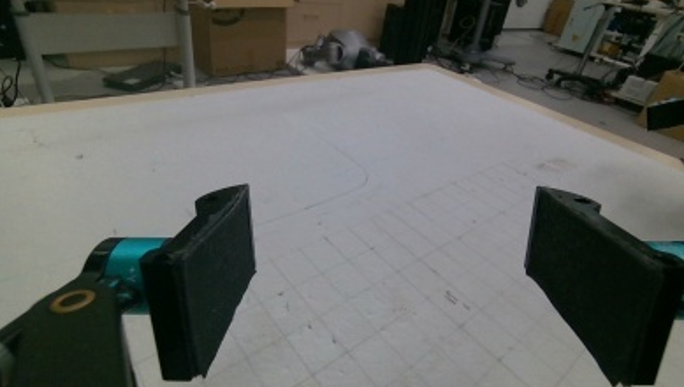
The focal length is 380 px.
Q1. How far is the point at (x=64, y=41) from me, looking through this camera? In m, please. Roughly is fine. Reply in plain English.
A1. Along the camera's viewing axis, the point at (x=64, y=41) is 1.54 meters out.

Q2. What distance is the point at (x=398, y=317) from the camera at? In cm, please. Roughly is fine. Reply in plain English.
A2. The camera sees the point at (x=398, y=317) at a depth of 20 centimeters.

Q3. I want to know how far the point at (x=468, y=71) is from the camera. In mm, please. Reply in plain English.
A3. The distance between the lens and the point at (x=468, y=71) is 3180 millimeters.

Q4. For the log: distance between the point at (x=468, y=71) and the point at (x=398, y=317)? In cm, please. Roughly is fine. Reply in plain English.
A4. The point at (x=468, y=71) and the point at (x=398, y=317) are 334 centimeters apart.

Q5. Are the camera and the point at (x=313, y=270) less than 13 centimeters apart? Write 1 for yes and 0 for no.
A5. 0

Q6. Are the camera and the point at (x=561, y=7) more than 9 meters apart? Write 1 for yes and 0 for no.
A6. 0

